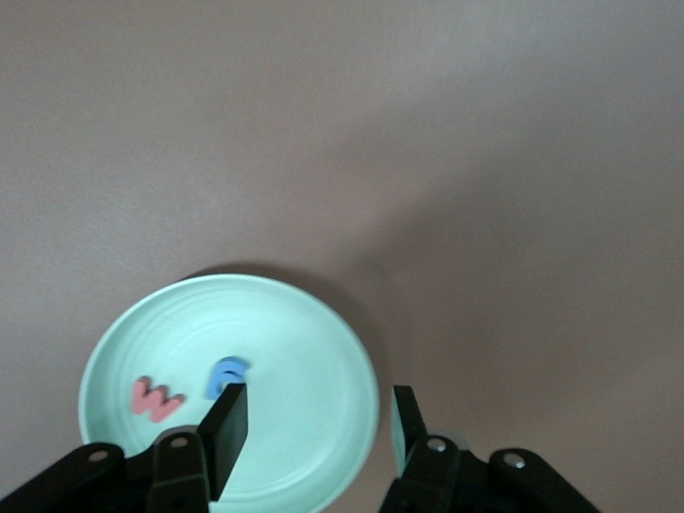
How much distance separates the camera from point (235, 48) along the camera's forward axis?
0.27 meters

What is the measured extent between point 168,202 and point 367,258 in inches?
5.62

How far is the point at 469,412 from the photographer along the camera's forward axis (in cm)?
33.2

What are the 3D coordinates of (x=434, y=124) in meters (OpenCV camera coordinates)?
(0.063, -0.096, 0.290)

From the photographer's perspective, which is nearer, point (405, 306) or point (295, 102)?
point (295, 102)

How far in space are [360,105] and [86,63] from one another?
6.98 inches

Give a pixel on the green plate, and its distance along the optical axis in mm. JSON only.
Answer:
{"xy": [289, 342], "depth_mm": 301}

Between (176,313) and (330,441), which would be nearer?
(176,313)

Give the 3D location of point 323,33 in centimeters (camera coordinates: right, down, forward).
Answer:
(-1.5, -15.0, 27.2)

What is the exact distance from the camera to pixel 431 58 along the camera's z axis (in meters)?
0.28

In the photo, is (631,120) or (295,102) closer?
(295,102)

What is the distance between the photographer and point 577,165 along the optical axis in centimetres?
30.6

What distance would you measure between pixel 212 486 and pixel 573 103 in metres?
0.33

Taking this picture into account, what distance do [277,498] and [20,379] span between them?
0.20 meters

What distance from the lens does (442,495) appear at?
0.09 meters

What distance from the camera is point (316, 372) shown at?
30.7 cm

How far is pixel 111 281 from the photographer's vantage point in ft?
0.94

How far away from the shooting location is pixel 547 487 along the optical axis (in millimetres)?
95
